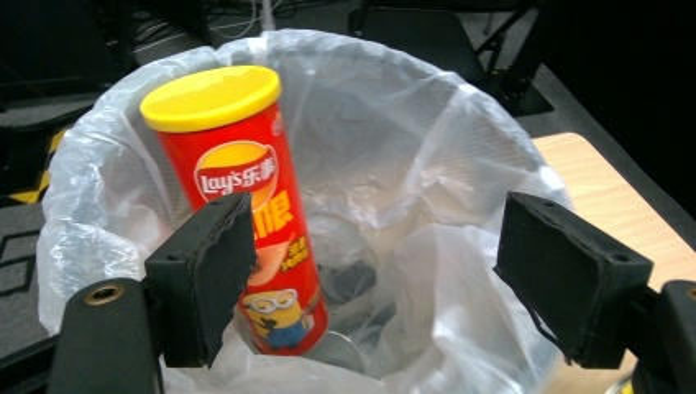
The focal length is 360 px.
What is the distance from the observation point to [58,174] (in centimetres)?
15.5

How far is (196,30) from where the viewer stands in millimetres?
1587

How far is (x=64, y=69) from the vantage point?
135.8 cm

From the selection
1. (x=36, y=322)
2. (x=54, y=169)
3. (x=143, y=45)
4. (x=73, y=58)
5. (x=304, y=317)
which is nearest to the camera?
(x=54, y=169)

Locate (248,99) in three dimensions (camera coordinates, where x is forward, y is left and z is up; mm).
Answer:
(163, 45, 45)

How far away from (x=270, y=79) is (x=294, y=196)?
0.221ft

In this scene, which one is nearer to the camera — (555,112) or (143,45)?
(143,45)

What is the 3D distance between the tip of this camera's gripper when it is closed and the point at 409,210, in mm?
170

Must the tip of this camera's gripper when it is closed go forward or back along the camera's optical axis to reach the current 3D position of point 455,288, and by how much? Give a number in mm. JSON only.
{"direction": "forward", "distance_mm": 63}

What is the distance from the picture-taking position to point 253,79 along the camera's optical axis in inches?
7.12

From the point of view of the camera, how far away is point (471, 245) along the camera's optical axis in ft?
0.60

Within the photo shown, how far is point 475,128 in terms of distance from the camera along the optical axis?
22.0cm

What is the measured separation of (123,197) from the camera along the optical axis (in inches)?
6.74

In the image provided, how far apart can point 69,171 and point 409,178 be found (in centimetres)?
20.4

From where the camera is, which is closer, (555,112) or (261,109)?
(261,109)

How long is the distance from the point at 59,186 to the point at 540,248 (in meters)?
0.18

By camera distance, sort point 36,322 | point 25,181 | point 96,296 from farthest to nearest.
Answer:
point 25,181 → point 36,322 → point 96,296

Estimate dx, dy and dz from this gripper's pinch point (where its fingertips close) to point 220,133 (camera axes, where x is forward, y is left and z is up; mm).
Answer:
(50, 68, 35)

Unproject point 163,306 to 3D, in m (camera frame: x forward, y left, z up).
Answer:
(0.066, 0.034, -0.021)

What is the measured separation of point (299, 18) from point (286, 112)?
1.96 metres

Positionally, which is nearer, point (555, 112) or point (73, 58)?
point (73, 58)

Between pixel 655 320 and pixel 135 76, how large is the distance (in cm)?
23.1

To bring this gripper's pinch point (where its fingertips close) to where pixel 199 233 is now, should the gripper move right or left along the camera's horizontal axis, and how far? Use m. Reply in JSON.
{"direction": "left", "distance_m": 0.042}

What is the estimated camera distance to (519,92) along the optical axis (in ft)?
6.48

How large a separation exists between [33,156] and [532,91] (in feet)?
7.81

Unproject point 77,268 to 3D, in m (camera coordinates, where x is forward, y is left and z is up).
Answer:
(0.136, 0.103, -0.028)

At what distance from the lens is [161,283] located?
0.07 meters
